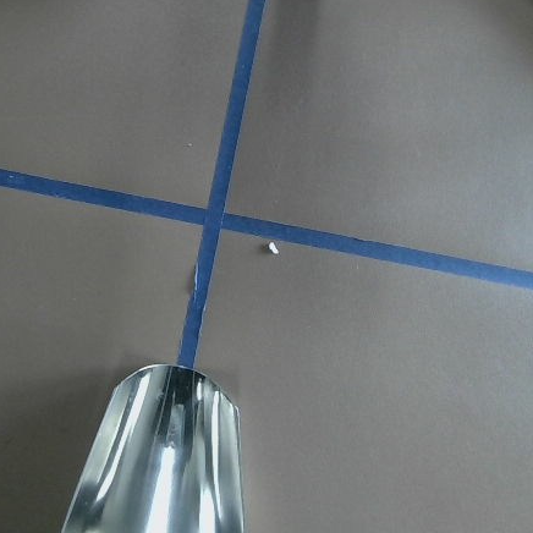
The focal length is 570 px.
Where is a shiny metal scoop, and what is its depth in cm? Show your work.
Location: (163, 465)
Opposite edges: (92, 448), (238, 448)
Apparent size = 238 - 92 = 146 px
Actual size ~ 8.4 cm
Distance = focal length * actual size / apparent size = 570 * 8.4 / 146 = 32.8 cm
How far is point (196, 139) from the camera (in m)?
0.344
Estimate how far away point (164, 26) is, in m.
0.347
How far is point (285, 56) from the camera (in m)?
0.349
